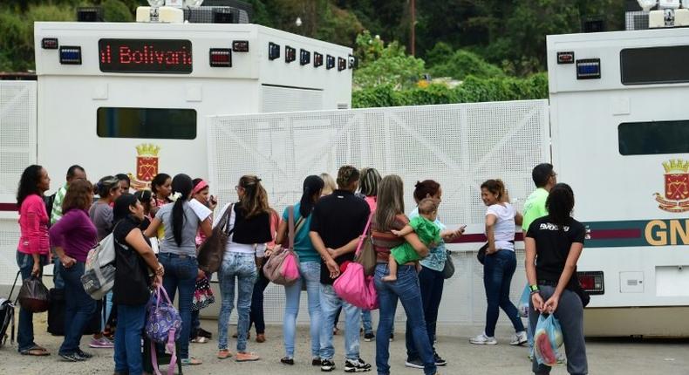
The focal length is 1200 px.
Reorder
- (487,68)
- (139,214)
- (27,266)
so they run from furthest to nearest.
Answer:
(487,68), (27,266), (139,214)

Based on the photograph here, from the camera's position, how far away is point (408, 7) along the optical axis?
77688mm

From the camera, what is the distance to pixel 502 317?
38.9 ft

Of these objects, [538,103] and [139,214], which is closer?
[139,214]

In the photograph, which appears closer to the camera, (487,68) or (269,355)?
(269,355)

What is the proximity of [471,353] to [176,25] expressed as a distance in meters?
4.20

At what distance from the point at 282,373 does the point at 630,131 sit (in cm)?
366

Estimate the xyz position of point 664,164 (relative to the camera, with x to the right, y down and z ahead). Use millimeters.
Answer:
(2759, -199, 10320)

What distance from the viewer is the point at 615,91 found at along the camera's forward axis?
10367mm

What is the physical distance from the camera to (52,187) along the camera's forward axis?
11805 millimetres

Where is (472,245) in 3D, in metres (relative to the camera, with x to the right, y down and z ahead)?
(1.17, 0.53, 10.99)

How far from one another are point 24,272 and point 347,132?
3.19 metres

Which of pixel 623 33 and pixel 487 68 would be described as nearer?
pixel 623 33

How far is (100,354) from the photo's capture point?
33.8 ft

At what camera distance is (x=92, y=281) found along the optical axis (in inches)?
351

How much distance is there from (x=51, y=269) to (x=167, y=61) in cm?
242

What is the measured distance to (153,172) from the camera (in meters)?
11.7

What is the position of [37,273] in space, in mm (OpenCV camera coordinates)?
(-2579, 721, 10031)

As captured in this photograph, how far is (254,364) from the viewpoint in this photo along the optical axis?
9.91 m

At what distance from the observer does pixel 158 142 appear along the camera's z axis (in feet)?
38.4

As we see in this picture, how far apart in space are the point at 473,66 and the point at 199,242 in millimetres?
49986

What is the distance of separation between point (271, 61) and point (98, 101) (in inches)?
68.8

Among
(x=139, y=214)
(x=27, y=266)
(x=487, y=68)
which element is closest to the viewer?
(x=139, y=214)
